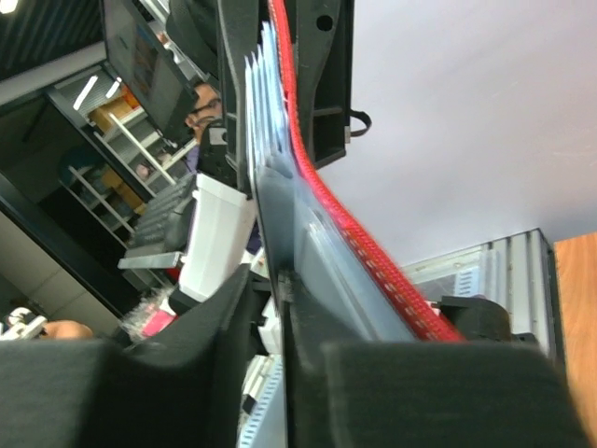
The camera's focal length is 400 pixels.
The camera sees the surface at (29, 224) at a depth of 11 ft.
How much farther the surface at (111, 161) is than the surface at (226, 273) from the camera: 12 ft.
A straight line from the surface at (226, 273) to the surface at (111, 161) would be 14 ft long.
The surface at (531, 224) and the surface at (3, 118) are 15 ft apart.
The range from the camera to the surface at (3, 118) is 12 ft.
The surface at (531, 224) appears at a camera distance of 2 ft.
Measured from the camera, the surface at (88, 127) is 13 ft away.
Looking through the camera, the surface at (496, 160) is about 2 ft away.
